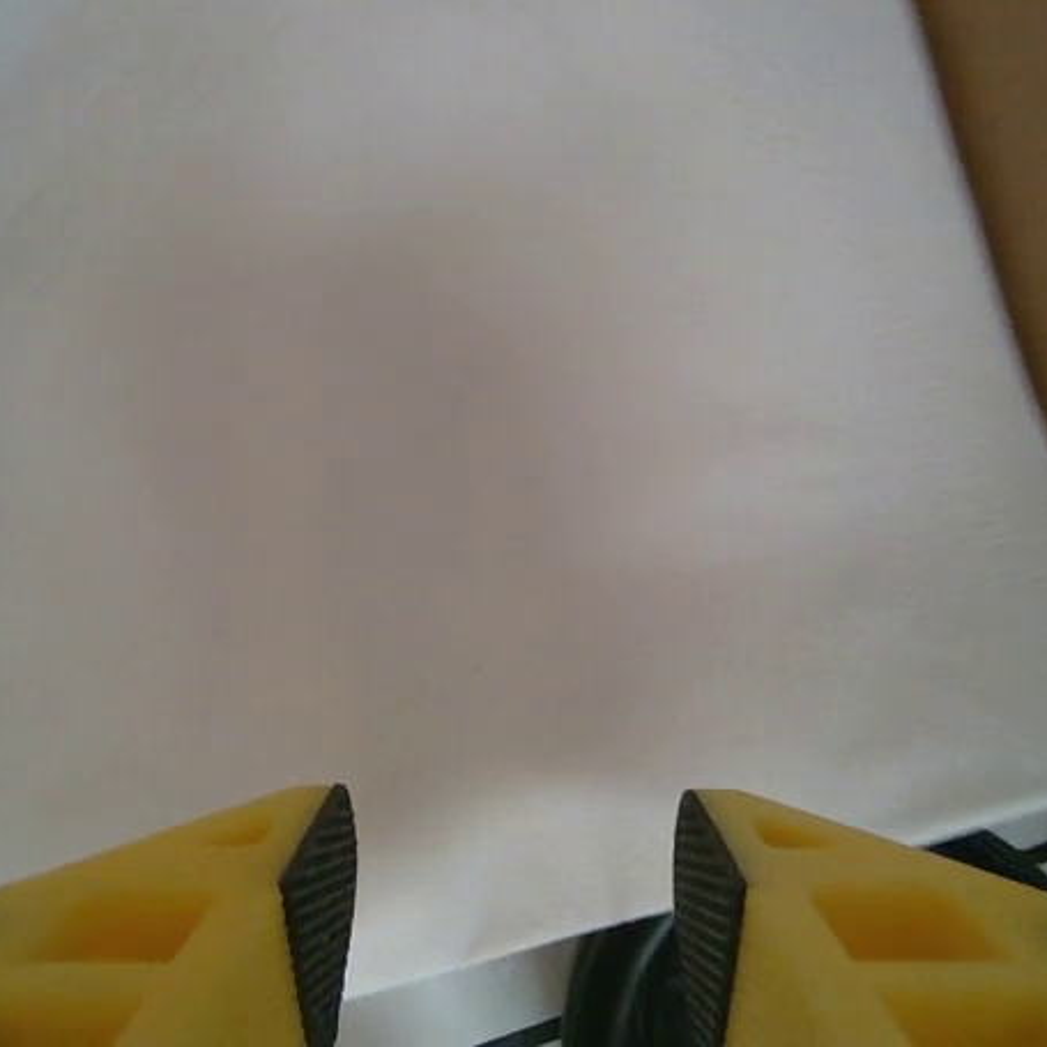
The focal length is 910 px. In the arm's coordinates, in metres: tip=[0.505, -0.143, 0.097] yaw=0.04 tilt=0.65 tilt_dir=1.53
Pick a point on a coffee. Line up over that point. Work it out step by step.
Coffee: pixel (617, 983)
Going straight down, the gripper lands at: (492, 772)
Offset right in the picture ~ 0.023 m
Offset up in the picture ~ -0.037 m
Picture right, in the arm's axes = (cos(yaw), sin(yaw)) = (cos(0.04), sin(0.04)) = (0.999, 0.040)
Picture up, in the arm's axes = (-sin(yaw), cos(yaw)) = (-0.040, 0.999)
Move = offset right * picture right + offset up * picture up = 0.023 * (0.999, 0.040) + (-0.037) * (-0.040, 0.999) = (0.024, -0.036) m
Goal = tip + move = (0.505, -0.143) + (0.024, -0.036) = (0.529, -0.179) m
Distance to move = sqrt(0.024**2 + (-0.036)**2) = 0.043 m
Lined up already (within 0.02 m)? 0.043 >= 0.02, so no
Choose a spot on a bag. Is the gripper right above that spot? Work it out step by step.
Bag: pixel (461, 406)
Going straight down, the gripper lands at: (492, 772)
Offset right in the picture ~ -0.006 m
Offset up in the picture ~ 0.061 m
Picture right, in the arm's axes = (cos(yaw), sin(yaw)) = (cos(0.04), sin(0.04)) = (0.999, 0.040)
Picture up, in the arm's axes = (-sin(yaw), cos(yaw)) = (-0.040, 0.999)
Move = offset right * picture right + offset up * picture up = -0.006 * (0.999, 0.040) + 0.061 * (-0.040, 0.999) = (-0.008, 0.061) m
Goal = tip + move = (0.505, -0.143) + (-0.008, 0.061) = (0.497, -0.082) m
Distance to move = sqrt((-0.008)**2 + 0.061**2) = 0.062 m
Lined up (within 0.02 m)? 0.062 >= 0.02, so no
